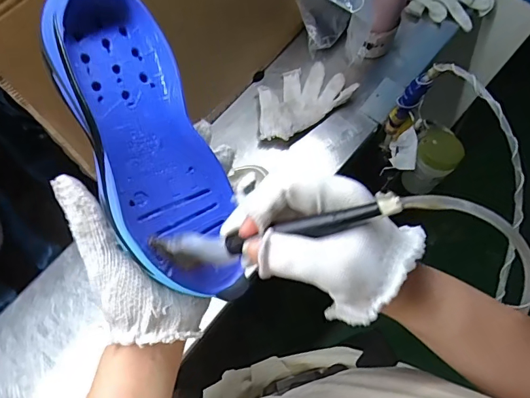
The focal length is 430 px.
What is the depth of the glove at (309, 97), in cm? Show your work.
Edge pixels: (261, 140), (358, 83)
Physical size ≈ 18.9 cm
Apparent size = √((358 − 261)² + (140 − 83)²) = 113 px
Distance from the camera = focal length × physical size / apparent size = 430 × 18.9 / 113 = 71.9 cm
